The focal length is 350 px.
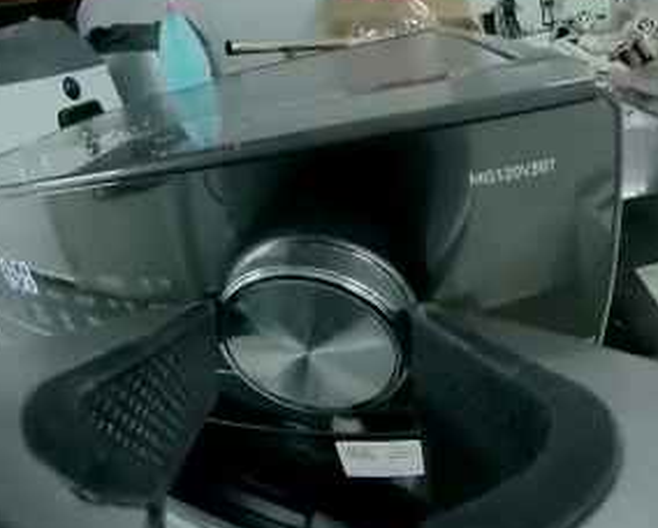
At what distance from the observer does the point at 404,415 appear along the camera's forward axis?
15.4cm

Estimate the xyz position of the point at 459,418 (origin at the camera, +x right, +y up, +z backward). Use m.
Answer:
(0.031, -0.039, -0.087)

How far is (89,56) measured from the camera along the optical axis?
628mm

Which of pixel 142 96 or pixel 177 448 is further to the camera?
pixel 142 96

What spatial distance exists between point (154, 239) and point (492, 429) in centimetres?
12.0

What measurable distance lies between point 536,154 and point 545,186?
11mm

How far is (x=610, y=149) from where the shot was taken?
85 mm

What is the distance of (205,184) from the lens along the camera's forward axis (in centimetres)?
10.9

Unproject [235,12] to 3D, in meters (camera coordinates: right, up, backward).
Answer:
(-0.434, 1.108, -1.273)

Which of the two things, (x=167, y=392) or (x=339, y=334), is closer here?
(x=167, y=392)

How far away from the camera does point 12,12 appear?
0.44 m

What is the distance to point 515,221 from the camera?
10.2 cm

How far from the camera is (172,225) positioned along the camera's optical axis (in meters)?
0.12

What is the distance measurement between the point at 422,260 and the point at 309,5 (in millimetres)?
1592

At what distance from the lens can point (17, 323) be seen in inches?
7.99

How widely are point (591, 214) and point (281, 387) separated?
11.2cm
